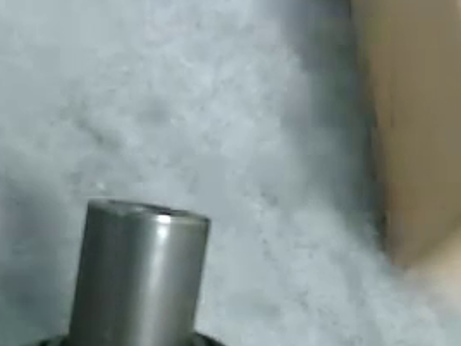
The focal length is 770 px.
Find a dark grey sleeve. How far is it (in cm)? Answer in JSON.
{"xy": [135, 315], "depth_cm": 11.5}
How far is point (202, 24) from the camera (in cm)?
19.5
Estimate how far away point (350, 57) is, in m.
0.199
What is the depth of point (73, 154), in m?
0.173
